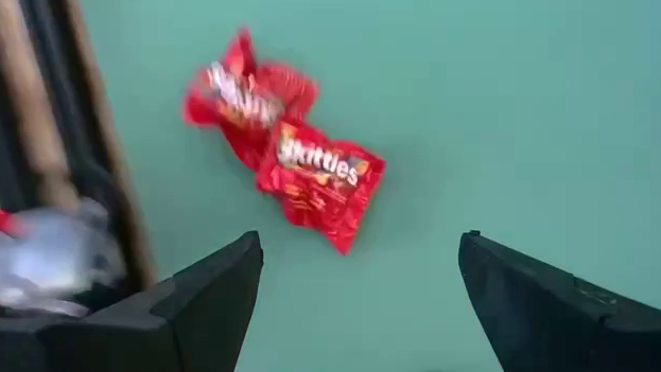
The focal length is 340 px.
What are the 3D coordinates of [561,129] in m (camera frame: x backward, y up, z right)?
(-0.245, 0.041, 0.167)

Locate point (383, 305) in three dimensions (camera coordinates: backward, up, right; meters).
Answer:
(-0.252, -0.088, 0.039)

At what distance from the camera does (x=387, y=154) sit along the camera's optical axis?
24.9 centimetres

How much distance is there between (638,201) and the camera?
24.6 cm

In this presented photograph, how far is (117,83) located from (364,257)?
0.223 m

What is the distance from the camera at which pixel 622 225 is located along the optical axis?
247 millimetres

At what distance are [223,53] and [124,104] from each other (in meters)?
0.083

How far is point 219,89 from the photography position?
0.221 meters

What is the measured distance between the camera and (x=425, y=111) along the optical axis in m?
0.247

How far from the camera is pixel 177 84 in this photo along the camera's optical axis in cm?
25.1

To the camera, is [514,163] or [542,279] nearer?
[542,279]

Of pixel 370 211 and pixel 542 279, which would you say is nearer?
pixel 542 279

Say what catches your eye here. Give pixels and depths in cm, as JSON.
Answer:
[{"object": "green mat", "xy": [539, 120], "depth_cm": 24.5}]

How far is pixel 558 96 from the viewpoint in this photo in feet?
0.803

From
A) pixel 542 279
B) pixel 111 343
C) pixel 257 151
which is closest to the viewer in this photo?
pixel 111 343

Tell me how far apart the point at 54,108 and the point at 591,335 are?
0.320 m

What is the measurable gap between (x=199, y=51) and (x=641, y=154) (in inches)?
12.91

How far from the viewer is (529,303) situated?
0.244ft
